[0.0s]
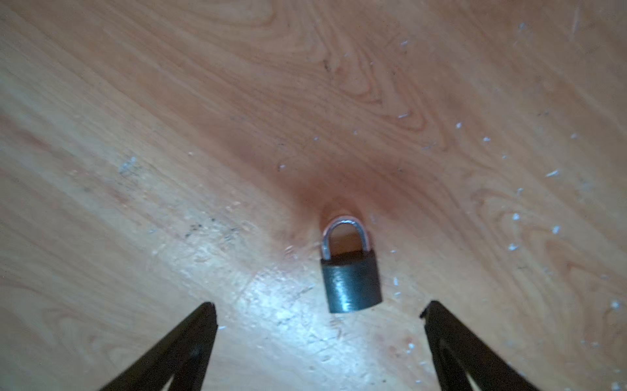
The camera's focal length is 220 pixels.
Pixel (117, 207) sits 5.0 inches from the camera.
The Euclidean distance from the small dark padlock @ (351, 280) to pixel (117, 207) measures 5.5 inches.
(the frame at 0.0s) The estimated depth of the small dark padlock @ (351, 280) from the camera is 4.8 inches.
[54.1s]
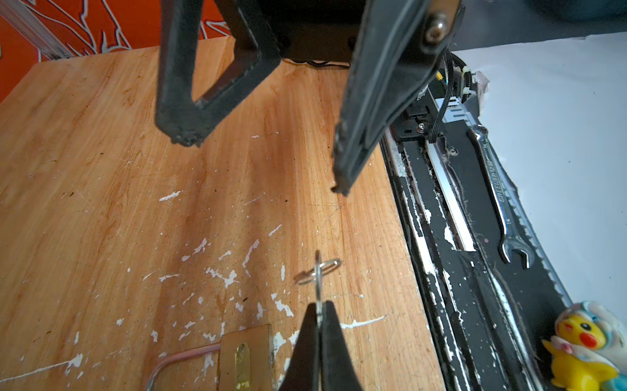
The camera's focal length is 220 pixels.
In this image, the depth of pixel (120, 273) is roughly 10.0 inches.
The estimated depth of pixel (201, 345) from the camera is 8.4 inches.
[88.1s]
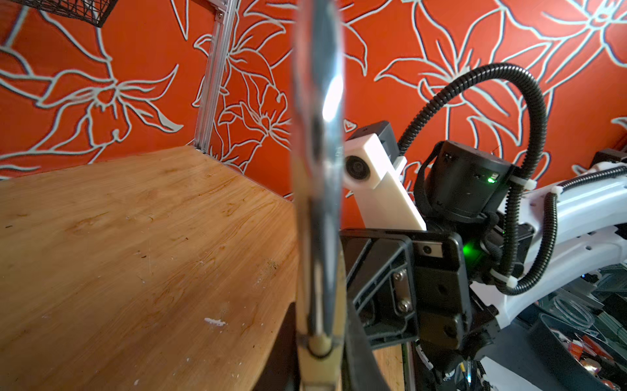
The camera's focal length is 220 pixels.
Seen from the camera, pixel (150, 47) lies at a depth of 19.4 inches.
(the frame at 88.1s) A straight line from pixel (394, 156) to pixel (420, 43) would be 19.9 inches long.
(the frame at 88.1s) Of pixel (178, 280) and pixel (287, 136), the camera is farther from pixel (287, 136).
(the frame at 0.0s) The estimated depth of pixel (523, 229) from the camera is 5.3 inches.
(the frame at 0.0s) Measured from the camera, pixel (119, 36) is 4.7 inches away.
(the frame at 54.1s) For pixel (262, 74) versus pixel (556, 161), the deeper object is pixel (556, 161).
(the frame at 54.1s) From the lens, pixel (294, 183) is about 11.5 inches away.
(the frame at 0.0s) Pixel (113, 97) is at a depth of 4.8 inches.
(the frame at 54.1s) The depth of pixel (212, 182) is 12.0 inches.
